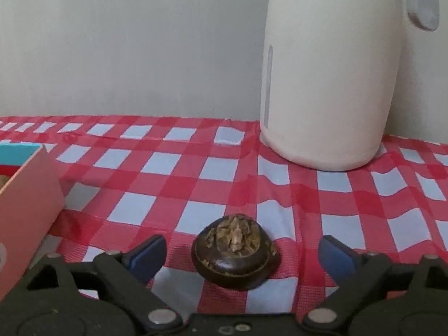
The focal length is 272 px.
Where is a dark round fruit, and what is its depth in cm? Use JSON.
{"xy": [236, 261], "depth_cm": 13.0}
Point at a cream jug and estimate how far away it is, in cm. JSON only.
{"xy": [330, 65], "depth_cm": 18.1}
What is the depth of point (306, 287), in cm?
14.1
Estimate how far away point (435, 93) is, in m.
0.287
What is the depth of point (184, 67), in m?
0.325
